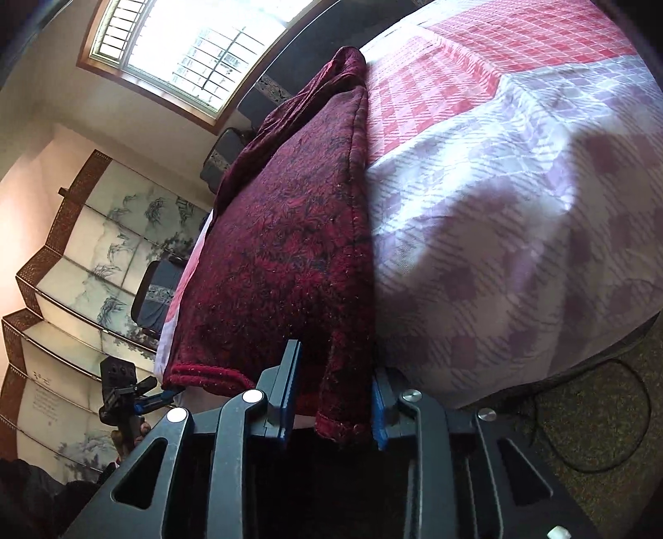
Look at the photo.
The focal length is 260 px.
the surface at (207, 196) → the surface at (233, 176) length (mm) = 2049
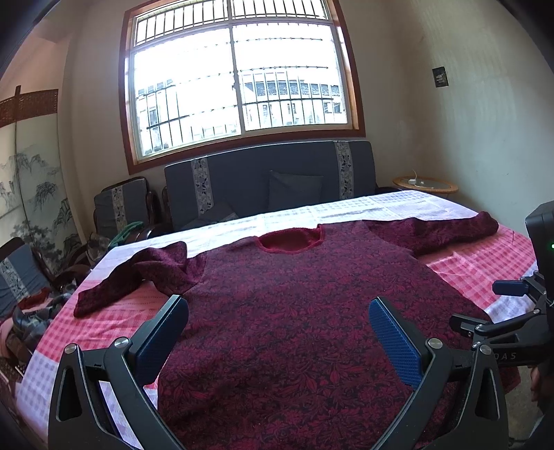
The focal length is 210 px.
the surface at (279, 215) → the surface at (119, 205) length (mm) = 1349
